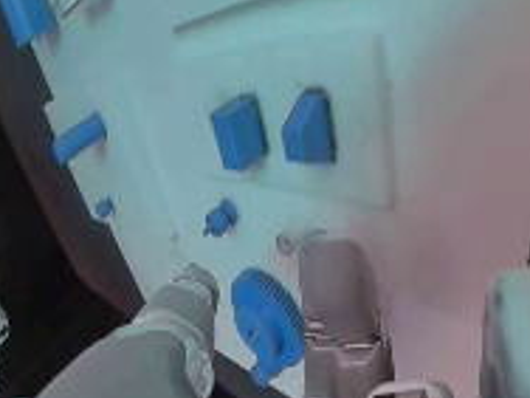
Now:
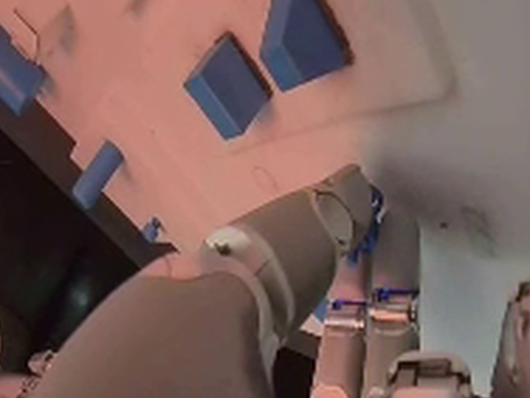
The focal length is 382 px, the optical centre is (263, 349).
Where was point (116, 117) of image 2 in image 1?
[114, 99]
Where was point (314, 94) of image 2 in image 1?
[302, 170]
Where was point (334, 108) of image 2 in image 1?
[309, 184]
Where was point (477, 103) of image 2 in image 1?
[405, 220]
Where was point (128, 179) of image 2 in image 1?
[100, 155]
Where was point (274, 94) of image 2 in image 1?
[272, 155]
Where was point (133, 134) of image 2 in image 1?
[124, 120]
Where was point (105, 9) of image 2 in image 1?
[150, 13]
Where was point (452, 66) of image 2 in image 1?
[396, 192]
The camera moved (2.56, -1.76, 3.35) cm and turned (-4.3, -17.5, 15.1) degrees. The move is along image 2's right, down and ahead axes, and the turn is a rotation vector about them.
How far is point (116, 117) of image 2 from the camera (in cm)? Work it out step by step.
In image 1: (114, 99)
Lens distortion: too large to triangulate
Estimated depth ≈ 20.1 cm
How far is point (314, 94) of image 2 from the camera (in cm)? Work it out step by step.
In image 1: (302, 170)
Lens distortion: too large to triangulate
Estimated depth ≈ 10.3 cm
